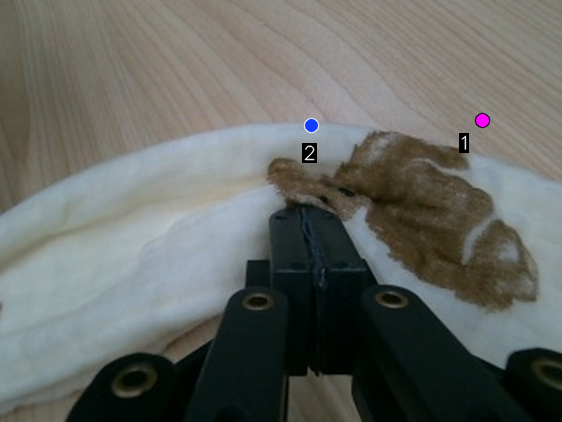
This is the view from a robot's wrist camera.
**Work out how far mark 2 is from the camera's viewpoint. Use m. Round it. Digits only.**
0.11

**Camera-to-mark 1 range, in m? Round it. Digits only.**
0.13

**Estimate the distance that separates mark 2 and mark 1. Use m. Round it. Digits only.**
0.06

